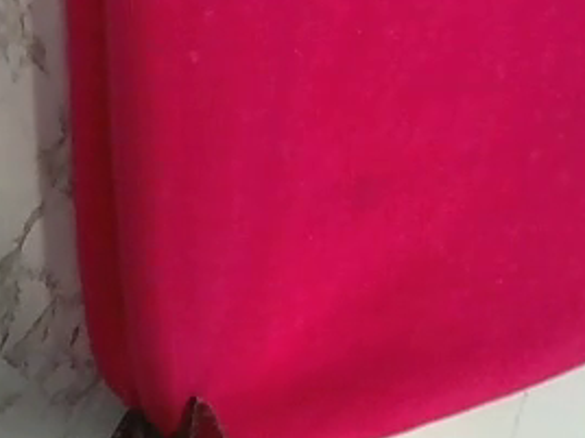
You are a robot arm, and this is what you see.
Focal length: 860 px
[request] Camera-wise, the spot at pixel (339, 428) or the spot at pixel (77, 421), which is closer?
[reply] spot at pixel (77, 421)
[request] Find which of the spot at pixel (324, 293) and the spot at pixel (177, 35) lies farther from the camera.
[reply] spot at pixel (324, 293)
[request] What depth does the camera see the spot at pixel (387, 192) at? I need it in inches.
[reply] 6.5
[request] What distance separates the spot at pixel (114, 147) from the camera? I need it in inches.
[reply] 5.0
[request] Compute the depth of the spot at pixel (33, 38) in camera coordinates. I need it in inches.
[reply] 4.6
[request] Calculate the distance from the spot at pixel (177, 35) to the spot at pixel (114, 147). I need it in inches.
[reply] 0.7
